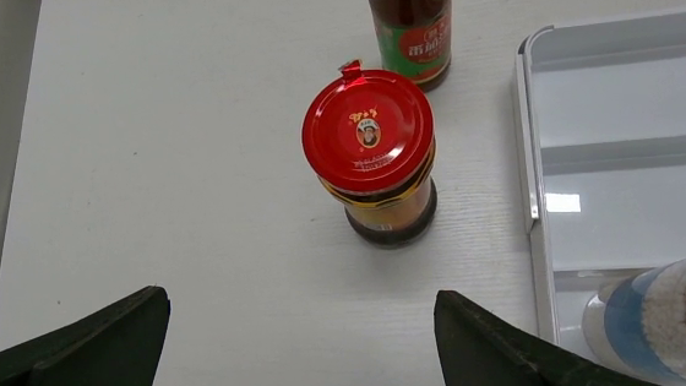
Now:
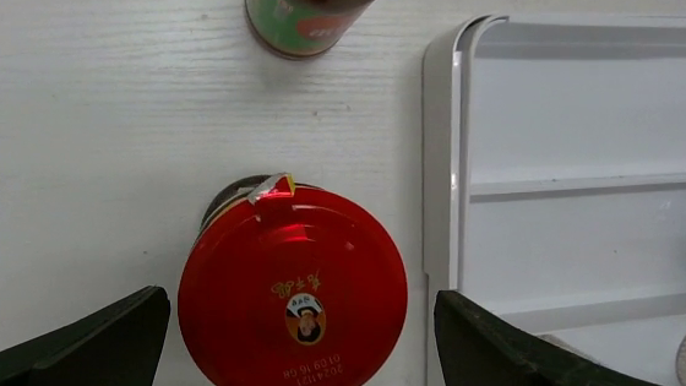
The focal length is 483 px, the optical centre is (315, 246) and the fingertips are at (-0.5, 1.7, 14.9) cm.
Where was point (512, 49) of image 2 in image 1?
[568, 63]
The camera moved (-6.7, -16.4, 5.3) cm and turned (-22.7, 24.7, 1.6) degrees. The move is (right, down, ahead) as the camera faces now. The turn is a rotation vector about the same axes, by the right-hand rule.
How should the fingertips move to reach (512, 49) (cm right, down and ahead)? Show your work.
Match in image 1: (568, 63)
Lens distortion: small
Without the rotation = (568, 63) rotated by (22.7, -24.7, -1.6) degrees = (361, -170)
Disparity in y = -170 - 49 = -219 px
Pixels from centre = -170 - 246 = -416 px
Depth = (focal length * move down - pixels from centre * move ahead) / disparity = (483 * (-16.4) - (-416) * 5.3) / (-219) = (-7921.2 - (-2204.8)) / (-219) = -5716.4 / (-219) = 26.1 cm
Right of the camera: about 10.8 cm
Down from the camera: about -10.7 cm
From the fingertips = (right, down, depth) - fingertips = (10.8, -10.7, 26.1) - (-0.5, 1.7, 14.9) = (11.3, -12.4, 11.2) cm
Would closing now pinch that exact spot? no
